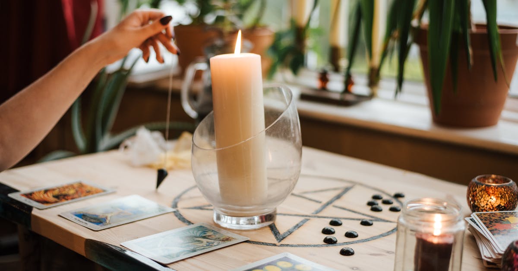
1. The white pillar candle seen at (x=240, y=128) and the glass pitcher seen at (x=204, y=66): which is further from the camera?
the glass pitcher
2. Roughly how far is the glass pitcher seen at (x=204, y=66) from the pendulum string seen at (x=165, y=169) in the actual scene?
326 millimetres
3. Can you see whether the pendulum string seen at (x=165, y=169) or the tarot card seen at (x=183, y=243) is farther from the camera?
the pendulum string
4. Relative to the camera, is pixel (x=472, y=71) farther off than the clear glass bowl seen at (x=251, y=164)? Return a boolean.
true
5. Find the depth of pixel (x=237, y=159).
1020 millimetres
